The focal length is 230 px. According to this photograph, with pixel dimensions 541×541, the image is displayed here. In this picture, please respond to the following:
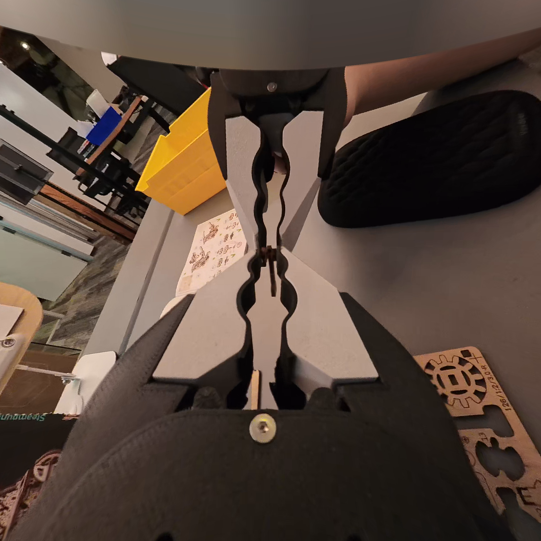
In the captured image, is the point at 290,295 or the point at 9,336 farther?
the point at 9,336

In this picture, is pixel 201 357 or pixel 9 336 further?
pixel 9 336

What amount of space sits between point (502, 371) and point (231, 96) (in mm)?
243

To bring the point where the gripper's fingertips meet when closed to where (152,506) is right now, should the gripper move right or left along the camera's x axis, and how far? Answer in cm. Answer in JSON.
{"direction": "left", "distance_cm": 2.0}

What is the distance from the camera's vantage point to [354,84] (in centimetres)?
21.0

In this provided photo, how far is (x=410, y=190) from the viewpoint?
0.20 metres

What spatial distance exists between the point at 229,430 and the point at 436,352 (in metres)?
0.16

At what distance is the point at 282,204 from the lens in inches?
6.07

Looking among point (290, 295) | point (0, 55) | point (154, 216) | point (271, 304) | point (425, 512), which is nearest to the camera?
point (425, 512)

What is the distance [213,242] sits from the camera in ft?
1.28

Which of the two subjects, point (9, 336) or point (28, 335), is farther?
point (28, 335)

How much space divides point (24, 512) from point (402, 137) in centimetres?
53.6

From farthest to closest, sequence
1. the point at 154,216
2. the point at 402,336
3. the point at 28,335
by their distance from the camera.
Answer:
the point at 154,216 → the point at 28,335 → the point at 402,336

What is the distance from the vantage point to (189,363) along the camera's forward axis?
0.223 ft

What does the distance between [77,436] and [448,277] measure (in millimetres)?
220

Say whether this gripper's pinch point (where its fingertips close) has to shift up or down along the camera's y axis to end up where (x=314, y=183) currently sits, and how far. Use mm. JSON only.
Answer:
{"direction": "up", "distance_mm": 42}

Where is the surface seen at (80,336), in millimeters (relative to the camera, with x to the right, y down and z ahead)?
(-2061, 709, 2457)

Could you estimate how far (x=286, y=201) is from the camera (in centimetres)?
14.8

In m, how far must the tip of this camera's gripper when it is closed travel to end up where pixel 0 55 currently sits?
7.75

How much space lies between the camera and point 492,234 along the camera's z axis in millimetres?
170

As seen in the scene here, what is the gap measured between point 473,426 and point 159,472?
0.17 meters

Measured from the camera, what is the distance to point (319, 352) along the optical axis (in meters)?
0.07

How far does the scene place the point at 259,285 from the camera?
282mm

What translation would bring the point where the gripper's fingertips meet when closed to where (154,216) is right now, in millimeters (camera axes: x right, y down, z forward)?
(-318, -133, 472)

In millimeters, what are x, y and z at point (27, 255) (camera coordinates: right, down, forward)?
(-3370, -201, 3144)

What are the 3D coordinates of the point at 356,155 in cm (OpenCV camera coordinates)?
(9.9, -13.3, 26.1)

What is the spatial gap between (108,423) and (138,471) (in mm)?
17
